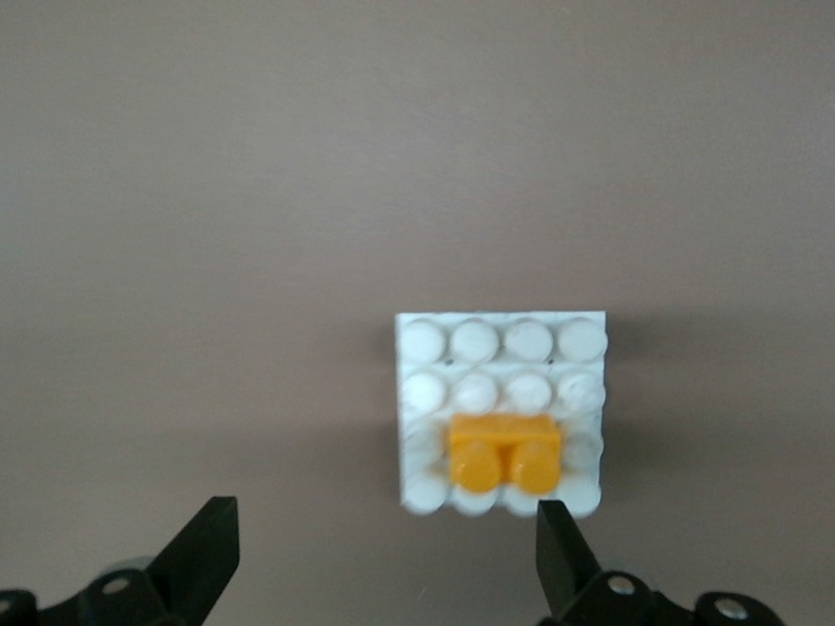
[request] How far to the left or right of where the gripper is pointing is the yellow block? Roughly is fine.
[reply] Looks like 5 cm right.
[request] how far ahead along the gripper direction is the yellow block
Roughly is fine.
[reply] The yellow block is 11 cm ahead.
